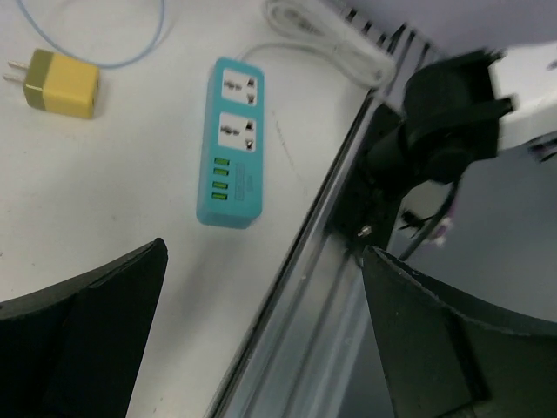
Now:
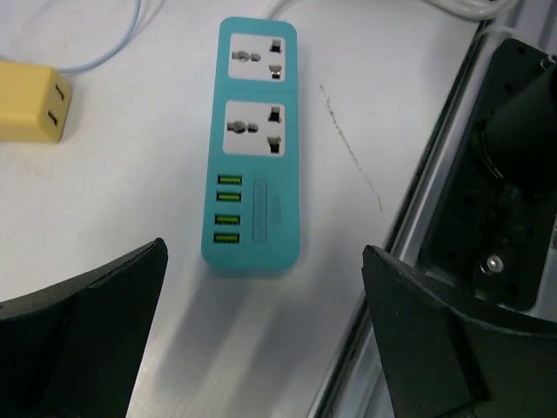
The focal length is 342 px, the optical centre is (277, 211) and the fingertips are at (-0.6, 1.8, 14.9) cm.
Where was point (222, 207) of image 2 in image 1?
[217, 177]
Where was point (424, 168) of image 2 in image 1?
[331, 173]
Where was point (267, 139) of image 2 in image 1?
[245, 140]
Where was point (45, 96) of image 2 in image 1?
[93, 87]
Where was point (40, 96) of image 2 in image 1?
[90, 86]
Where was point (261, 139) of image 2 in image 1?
[241, 139]
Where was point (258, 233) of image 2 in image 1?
[239, 195]
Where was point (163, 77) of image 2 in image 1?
[168, 85]
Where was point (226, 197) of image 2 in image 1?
[219, 171]
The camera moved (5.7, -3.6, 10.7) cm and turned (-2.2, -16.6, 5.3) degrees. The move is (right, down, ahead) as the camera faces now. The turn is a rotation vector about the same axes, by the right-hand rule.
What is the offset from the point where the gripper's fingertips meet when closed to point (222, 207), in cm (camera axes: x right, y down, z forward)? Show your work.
In image 1: (217, 177)
Lens distortion: small
Corrected for the turn = (217, 177) rotated by (2.2, 16.6, -5.3) degrees = (313, 165)
Shift in x = 313 - 222 = 91 px
Pixels from centre = 313 - 277 = 36 px
Depth = (focal length * move right - pixels from centre * move ahead) / shift = (342 * 5.7 - 36 * 10.7) / 91 = (1949.4 - 385.2) / 91 = 1564.2 / 91 = 17.2 cm
Right of the camera = (x - centre x) * depth / focal length = (222 - 277) * 17.2 / 342 = -2.8 cm
Down from the camera = (y - centre y) * depth / focal length = (207 - 211) * 17.2 / 342 = -0.2 cm
Offset = (right, down, depth) - fingertips = (-2.8, -0.2, 17.2) - (-0.6, 1.8, 14.9) = (-2.2, -2.0, 2.3) cm
Between the fingers? no
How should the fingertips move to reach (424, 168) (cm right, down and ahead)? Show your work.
In image 1: (331, 173)
Lens distortion: small
Corrected for the turn = (331, 173) rotated by (2.2, 16.6, -5.3) degrees = (436, 145)
Shift in y = 145 - 168 = -23 px
Pixels from centre = 145 - 211 = -66 px
Depth = (focal length * move down - pixels from centre * move ahead) / shift = (342 * (-3.6) - (-66) * 10.7) / (-23) = (-1231.2 - (-706.2)) / (-23) = -525 / (-23) = 22.8 cm
Right of the camera = (x - centre x) * depth / focal length = (424 - 277) * 22.8 / 342 = 9.8 cm
Down from the camera = (y - centre y) * depth / focal length = (168 - 211) * 22.8 / 342 = -2.9 cm
Offset = (right, down, depth) - fingertips = (9.8, -2.9, 22.8) - (-0.6, 1.8, 14.9) = (10.4, -4.7, 7.9) cm
Between the fingers? no
